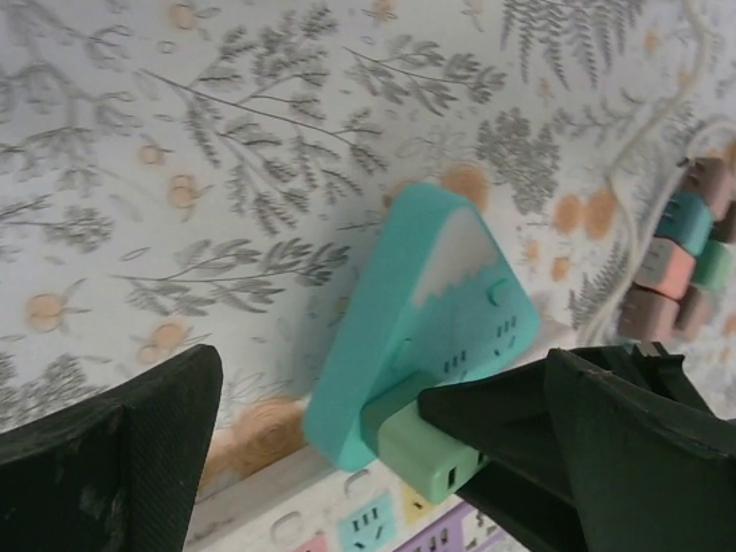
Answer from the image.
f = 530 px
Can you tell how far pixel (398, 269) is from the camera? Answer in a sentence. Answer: That's 9.1 inches.
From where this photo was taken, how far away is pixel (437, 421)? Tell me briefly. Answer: Roughly 8.4 inches from the viewpoint.
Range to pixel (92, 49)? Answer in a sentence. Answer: Pixel (92, 49) sits about 7.6 inches away.
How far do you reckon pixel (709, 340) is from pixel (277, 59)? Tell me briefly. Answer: Close to 22.3 inches.
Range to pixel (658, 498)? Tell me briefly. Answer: Looks like 3.3 inches.
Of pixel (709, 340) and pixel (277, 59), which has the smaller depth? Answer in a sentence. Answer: The nearer one is pixel (277, 59).
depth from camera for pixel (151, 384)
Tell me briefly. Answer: 4.4 inches.
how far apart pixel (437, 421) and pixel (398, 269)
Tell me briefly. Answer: About 2.6 inches apart.
